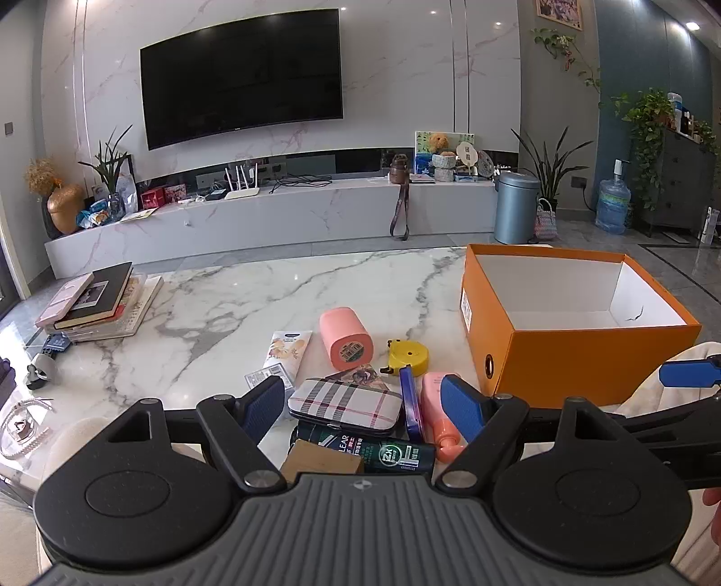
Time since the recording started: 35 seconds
1. Does the plaid case near x=346, y=401 lie beyond 0.7 meters of the camera? Answer in JSON.
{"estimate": false}
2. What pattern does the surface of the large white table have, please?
Grey marble-like veining
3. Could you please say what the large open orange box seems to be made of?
It seems to be made of cardboard.
4. For this photo, is the point at x=536, y=269 or the point at x=192, y=113 closer to the camera? Answer in JSON.
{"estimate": "point at x=536, y=269"}
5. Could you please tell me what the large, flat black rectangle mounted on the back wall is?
It is a television.
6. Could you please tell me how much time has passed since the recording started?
35 seconds have passed since the recording started.
7. Looking at this photo, what's the depth of the spot near x=253, y=293 (m)? Answer in JSON.
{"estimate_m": 0.6}
